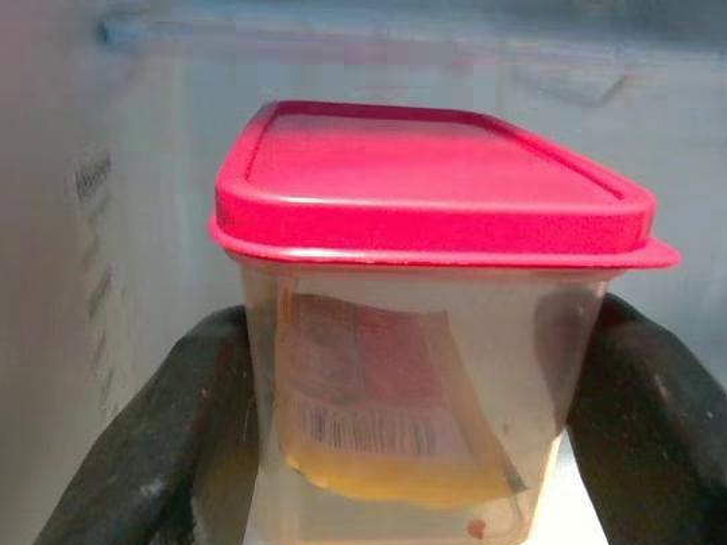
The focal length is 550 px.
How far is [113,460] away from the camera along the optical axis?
0.060m

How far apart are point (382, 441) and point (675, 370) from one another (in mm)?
45

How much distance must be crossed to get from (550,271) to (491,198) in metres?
0.013

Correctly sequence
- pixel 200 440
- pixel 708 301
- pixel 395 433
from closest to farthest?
pixel 200 440 → pixel 395 433 → pixel 708 301

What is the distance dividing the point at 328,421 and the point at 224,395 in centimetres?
2.1

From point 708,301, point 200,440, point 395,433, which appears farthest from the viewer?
point 708,301

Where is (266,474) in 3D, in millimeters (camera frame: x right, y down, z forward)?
(-17, 35, 95)

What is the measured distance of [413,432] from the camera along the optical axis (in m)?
0.090

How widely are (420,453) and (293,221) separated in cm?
4.9

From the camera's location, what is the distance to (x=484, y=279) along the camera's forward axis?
0.235 feet

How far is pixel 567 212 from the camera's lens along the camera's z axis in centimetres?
6.7

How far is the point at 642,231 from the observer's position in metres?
0.070

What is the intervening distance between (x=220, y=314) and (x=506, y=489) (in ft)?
0.195

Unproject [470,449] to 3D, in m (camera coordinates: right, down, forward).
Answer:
(0.018, 0.030, 0.092)

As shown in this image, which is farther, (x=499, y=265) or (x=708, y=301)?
(x=708, y=301)

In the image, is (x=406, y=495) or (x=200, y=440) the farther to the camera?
(x=406, y=495)

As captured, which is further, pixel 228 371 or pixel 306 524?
pixel 306 524

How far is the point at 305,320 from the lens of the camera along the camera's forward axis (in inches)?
2.88

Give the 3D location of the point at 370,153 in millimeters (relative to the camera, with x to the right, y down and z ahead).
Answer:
(1, -20, 92)

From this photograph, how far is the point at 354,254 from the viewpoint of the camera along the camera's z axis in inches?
2.62

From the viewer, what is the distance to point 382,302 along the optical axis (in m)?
0.073

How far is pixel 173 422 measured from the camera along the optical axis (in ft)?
0.209
